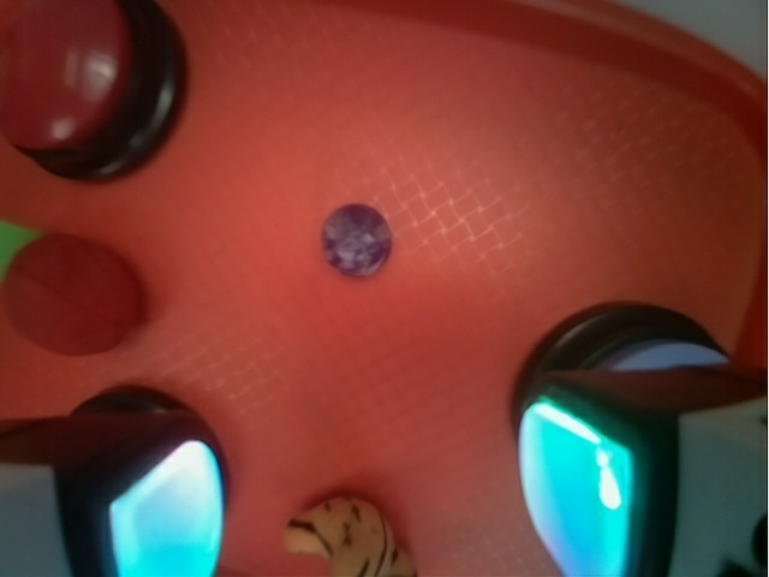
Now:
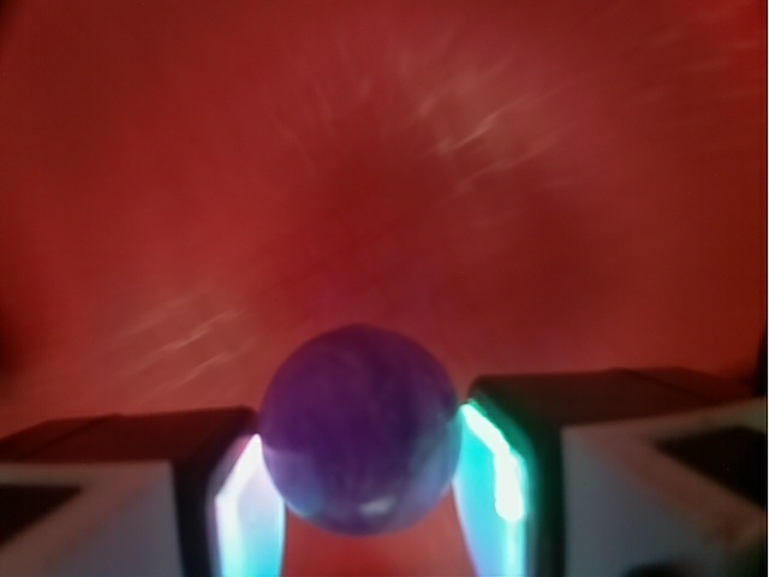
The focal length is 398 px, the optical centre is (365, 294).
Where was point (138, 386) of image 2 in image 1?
[226, 347]
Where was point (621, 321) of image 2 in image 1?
[524, 299]
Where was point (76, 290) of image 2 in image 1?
[195, 284]
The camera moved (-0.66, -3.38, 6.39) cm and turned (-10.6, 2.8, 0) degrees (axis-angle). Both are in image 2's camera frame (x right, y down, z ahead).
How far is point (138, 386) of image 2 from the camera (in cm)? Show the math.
In image 1: (226, 347)
Lens distortion: small
Without the rotation = (226, 347) rotated by (10.6, -2.8, 0) degrees = (205, 273)
Parallax in y = 273 - 386 = -113 px
Pixels from centre = 273 - 294 = -21 px
Depth = (focal length · move down - pixels from centre · move ahead) / parallax = (398 · (-3.38) - (-21) · 6.39) / (-113) = (-1345.24 - (-134.19)) / (-113) = -1211.05 / (-113) = 10.7 cm
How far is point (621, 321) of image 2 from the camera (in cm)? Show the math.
In image 1: (524, 299)
Lens distortion: too large to triangulate
Estimated depth ≈ 9.3 cm
